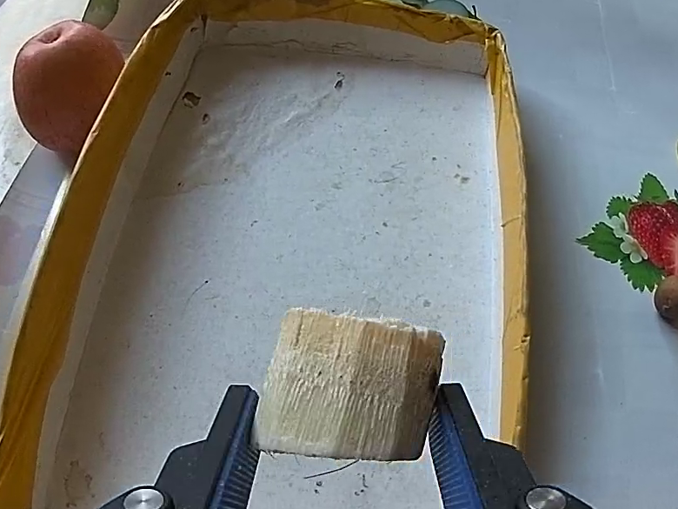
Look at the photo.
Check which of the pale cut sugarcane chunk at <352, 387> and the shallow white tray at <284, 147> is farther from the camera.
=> The shallow white tray is the farther one.
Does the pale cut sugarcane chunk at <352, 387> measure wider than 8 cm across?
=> no
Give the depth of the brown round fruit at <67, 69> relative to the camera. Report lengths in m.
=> About 0.240 m from the camera.
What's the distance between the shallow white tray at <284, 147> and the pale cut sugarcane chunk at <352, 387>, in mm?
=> Just about 200 mm.
